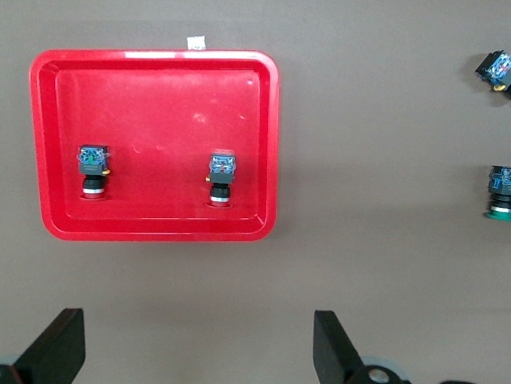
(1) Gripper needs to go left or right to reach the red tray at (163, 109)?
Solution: left
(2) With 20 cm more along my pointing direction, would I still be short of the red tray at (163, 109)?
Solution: Yes
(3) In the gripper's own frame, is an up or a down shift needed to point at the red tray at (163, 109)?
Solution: Up
